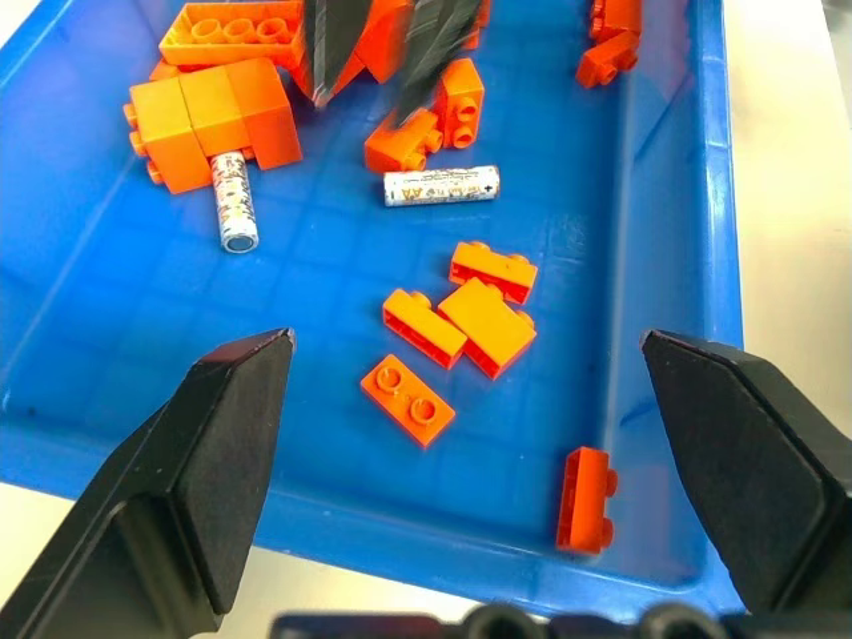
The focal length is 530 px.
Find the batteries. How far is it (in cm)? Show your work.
Position in the image: (442, 187)
Opposite edges: (383, 190), (499, 182)
Apparent size = √((499 - 383)² + (190 - 182)²) = 116 px
Actual size ≈ 4.5 cm
Depth = focal length · actual size / apparent size = 530 · 4.5 / 116 = 20.6 cm
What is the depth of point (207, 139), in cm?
19.1
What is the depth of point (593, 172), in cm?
22.3
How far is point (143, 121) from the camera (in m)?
0.186
